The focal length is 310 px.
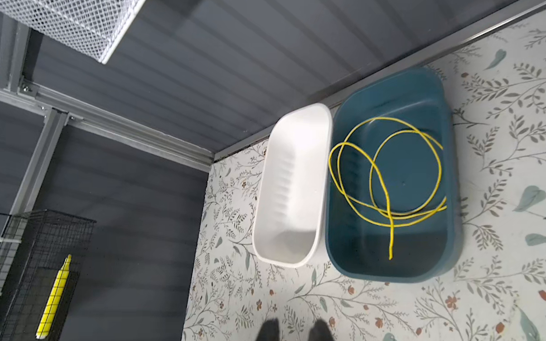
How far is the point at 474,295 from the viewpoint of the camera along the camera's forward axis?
1.024 ft

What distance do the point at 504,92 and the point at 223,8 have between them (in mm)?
386

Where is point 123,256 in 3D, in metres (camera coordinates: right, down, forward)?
(-0.354, 0.193, 0.765)

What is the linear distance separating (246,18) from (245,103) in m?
0.23

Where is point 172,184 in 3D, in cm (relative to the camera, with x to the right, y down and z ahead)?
(-27.7, 3.5, 87.8)

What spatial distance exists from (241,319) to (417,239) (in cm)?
38.1

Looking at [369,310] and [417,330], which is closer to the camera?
[417,330]

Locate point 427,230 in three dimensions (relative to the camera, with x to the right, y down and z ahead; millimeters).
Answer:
(191, 69, 365)

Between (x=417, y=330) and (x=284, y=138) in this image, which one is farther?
(x=284, y=138)

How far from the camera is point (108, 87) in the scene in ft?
2.21

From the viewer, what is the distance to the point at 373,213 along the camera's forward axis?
1.407 feet

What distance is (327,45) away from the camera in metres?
0.49

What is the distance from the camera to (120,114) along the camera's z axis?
2.568 feet

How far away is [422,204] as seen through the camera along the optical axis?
378mm

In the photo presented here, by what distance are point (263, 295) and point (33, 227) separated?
48.6cm

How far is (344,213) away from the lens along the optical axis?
42.8 cm

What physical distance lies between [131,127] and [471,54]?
0.76 meters

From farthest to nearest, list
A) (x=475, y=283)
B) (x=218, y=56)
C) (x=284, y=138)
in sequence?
1. (x=284, y=138)
2. (x=218, y=56)
3. (x=475, y=283)

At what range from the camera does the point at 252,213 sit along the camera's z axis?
67.0cm

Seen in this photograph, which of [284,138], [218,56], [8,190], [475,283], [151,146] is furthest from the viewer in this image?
[151,146]

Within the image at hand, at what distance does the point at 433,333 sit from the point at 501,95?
27.0cm

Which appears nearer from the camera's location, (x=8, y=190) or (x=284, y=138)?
(x=284, y=138)

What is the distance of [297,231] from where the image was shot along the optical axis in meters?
0.54
